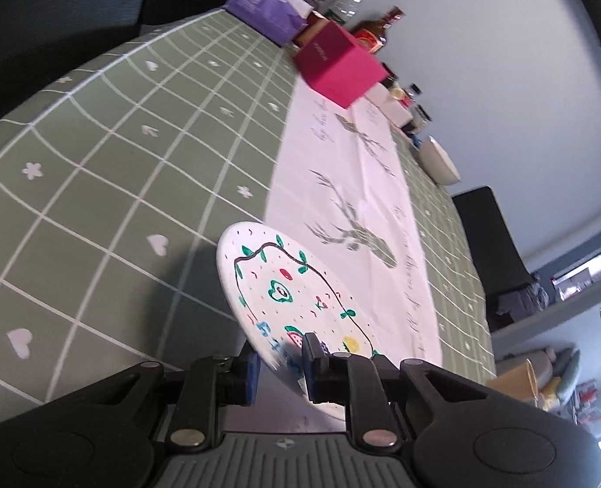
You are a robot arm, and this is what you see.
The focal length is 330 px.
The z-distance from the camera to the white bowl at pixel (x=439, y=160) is 76.8 cm.
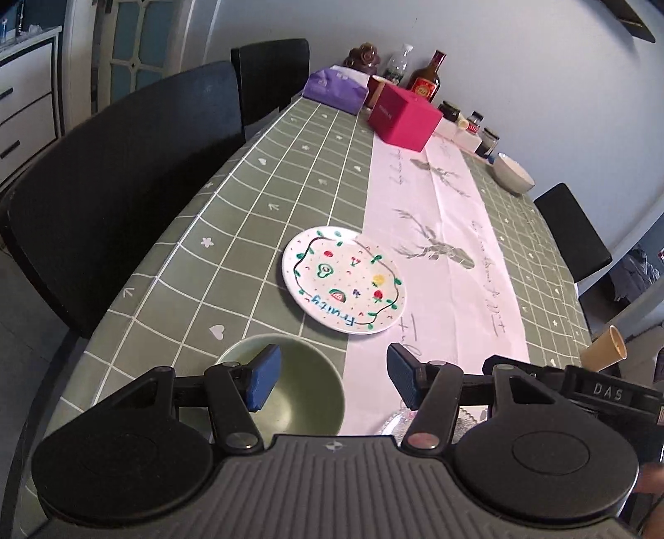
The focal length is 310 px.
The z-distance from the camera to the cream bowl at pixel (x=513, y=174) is 74.4 cm.
